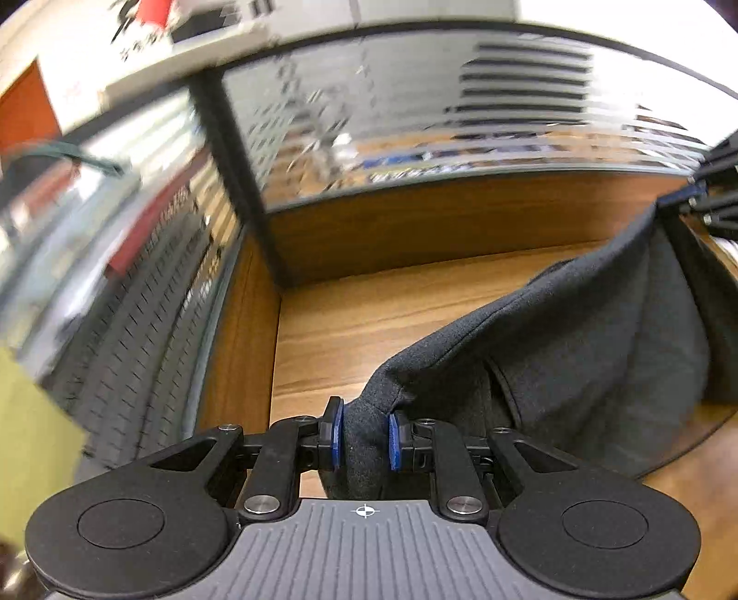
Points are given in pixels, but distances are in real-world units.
Operator: need distance pixel [377, 352] to pixel [159, 318]
Round it. Tell me briefly.
Robot: The distance from pixel [377, 352] to pixel [159, 318] is 24 centimetres.
Operator: What's the depth of pixel [377, 352] in this frame? Round it. Answer in a sentence.
Robot: As far as I can tell, pixel [377, 352] is 39 centimetres from the camera.
Operator: What depth would a depth sensor at the camera report for pixel [281, 78]? Round it. Tell me briefly.
Robot: Looking through the camera, pixel [281, 78] is about 33 centimetres away.
Operator: closer to camera: pixel [488, 238] or pixel [87, 188]? Answer in a sentence.
Robot: Weighing pixel [488, 238] against pixel [87, 188] for camera distance, the nearer is pixel [87, 188].
Operator: Looking at this photo, is pixel [159, 318] or pixel [591, 132] farther from where the picture was taken? Answer in a sentence.
Robot: In this photo, of pixel [159, 318] and pixel [591, 132], the more distant one is pixel [591, 132].
